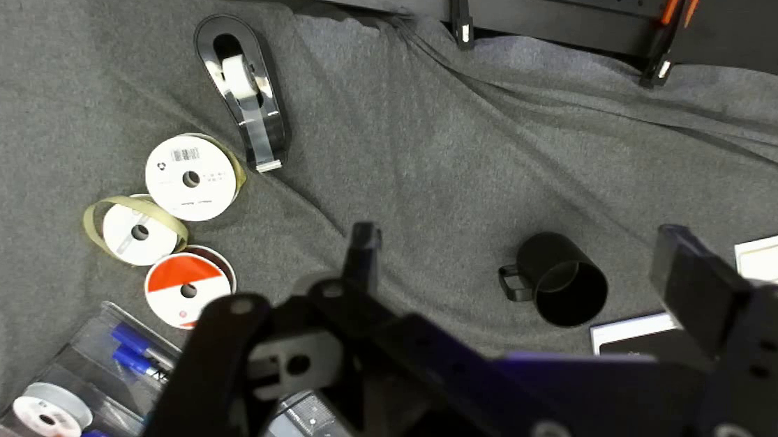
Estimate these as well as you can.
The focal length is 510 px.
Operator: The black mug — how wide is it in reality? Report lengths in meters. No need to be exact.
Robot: 0.12 m
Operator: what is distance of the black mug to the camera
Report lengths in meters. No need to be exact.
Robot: 0.58 m
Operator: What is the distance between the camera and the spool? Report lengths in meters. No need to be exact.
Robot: 0.59 m
